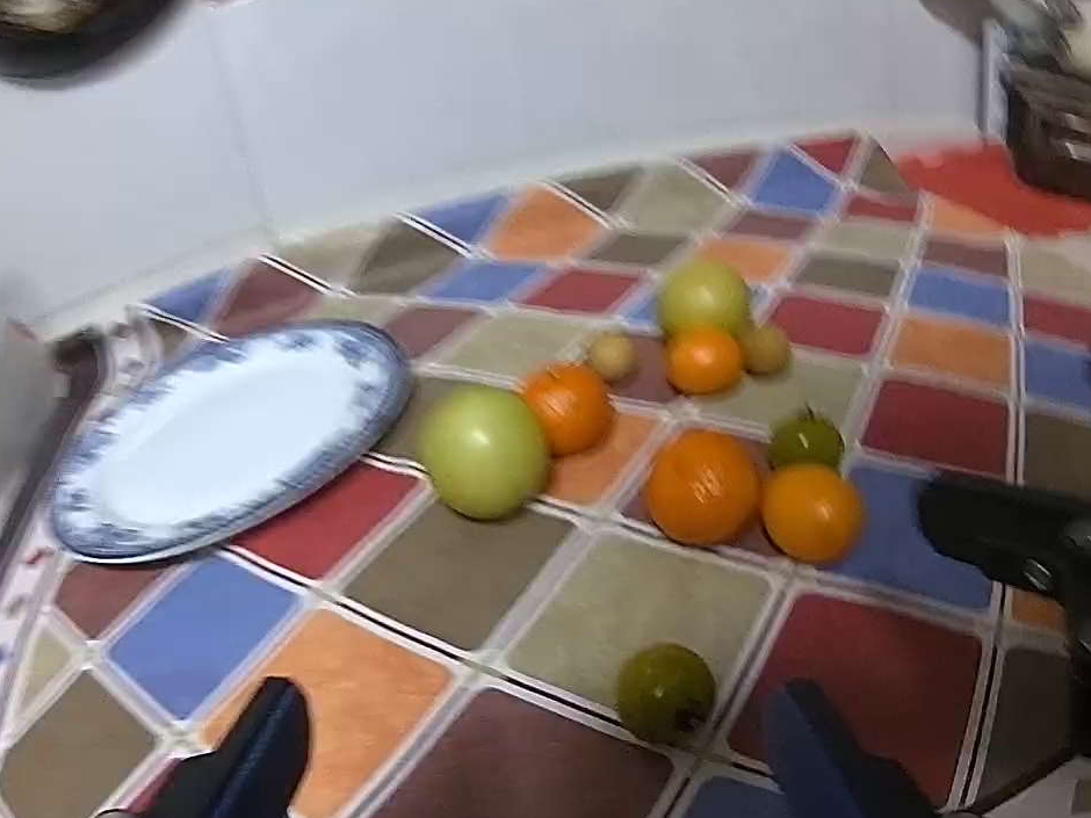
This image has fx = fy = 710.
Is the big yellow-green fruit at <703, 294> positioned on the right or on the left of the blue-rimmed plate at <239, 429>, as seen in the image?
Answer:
right
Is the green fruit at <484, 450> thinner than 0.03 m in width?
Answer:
no
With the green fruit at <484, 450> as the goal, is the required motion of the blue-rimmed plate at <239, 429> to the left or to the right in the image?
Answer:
right
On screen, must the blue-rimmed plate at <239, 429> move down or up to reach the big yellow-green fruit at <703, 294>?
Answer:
up
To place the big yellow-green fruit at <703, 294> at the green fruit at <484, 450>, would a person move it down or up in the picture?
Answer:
down
